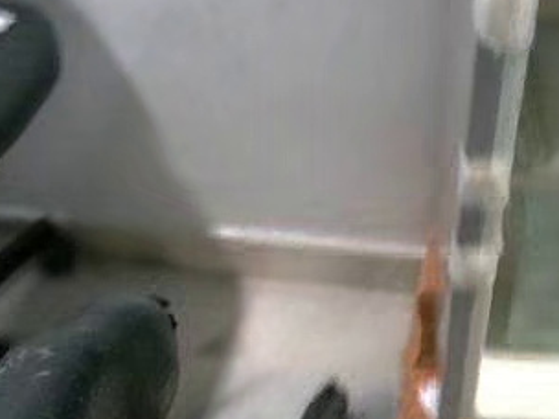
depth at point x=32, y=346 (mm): 81
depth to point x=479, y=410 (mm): 710
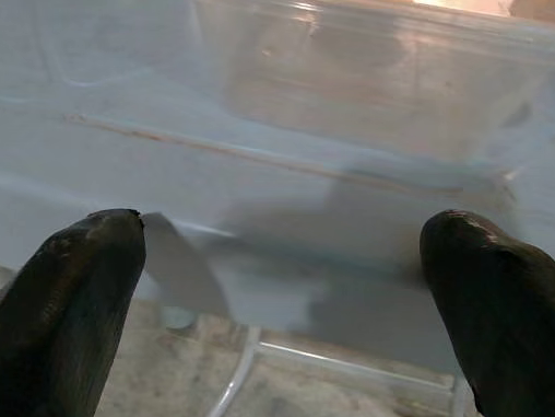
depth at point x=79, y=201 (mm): 116
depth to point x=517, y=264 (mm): 73
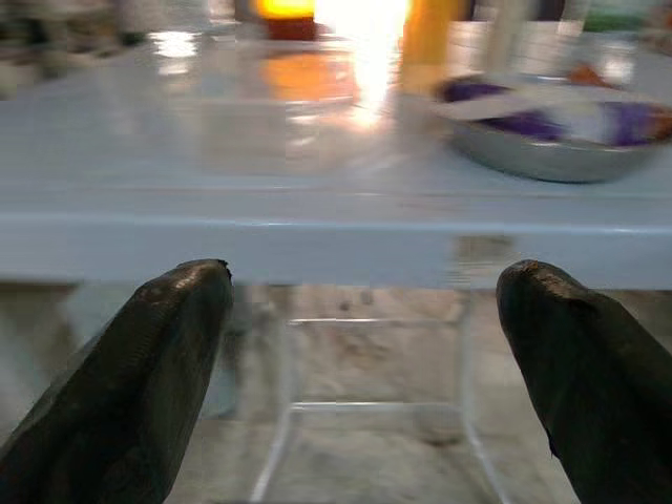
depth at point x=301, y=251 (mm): 220
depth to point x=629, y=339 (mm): 66
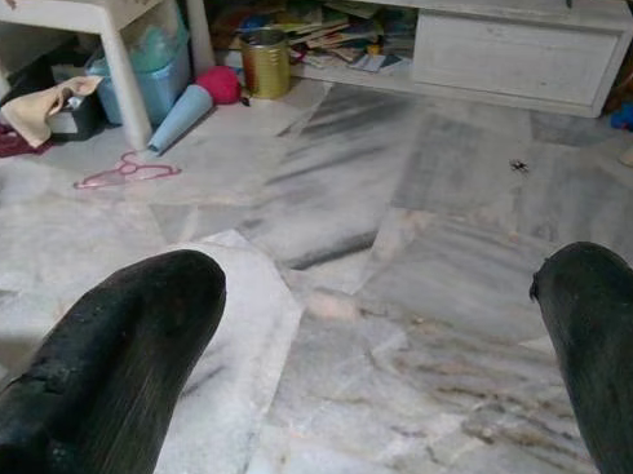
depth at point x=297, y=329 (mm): 987
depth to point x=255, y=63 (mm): 1552
